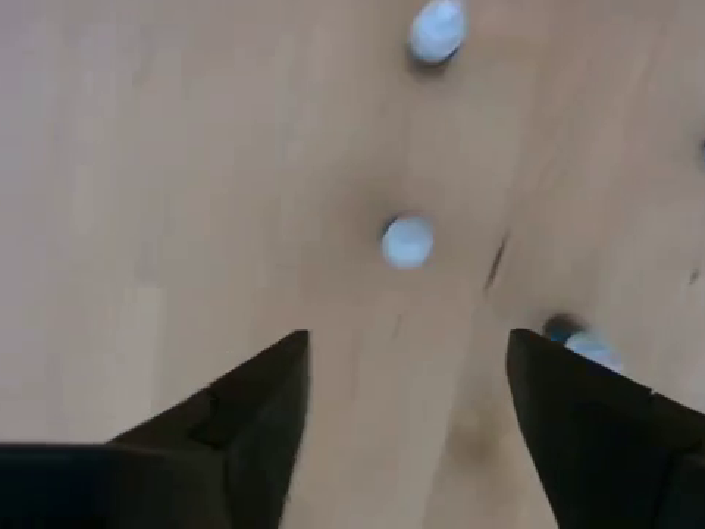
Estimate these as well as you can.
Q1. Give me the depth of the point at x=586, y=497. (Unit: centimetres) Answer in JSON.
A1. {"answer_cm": 6.9}

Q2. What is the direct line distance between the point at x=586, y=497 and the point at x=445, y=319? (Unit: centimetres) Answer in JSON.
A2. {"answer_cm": 14.5}

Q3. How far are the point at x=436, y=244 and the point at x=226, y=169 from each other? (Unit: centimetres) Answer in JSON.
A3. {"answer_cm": 9.5}

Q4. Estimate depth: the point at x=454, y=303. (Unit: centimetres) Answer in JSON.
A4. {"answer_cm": 21.1}

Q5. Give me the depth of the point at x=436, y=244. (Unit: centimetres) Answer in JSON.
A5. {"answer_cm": 20.6}

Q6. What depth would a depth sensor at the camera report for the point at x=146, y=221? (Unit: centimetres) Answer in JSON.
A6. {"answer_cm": 20.4}

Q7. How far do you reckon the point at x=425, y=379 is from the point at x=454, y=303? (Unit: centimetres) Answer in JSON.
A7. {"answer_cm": 3.8}

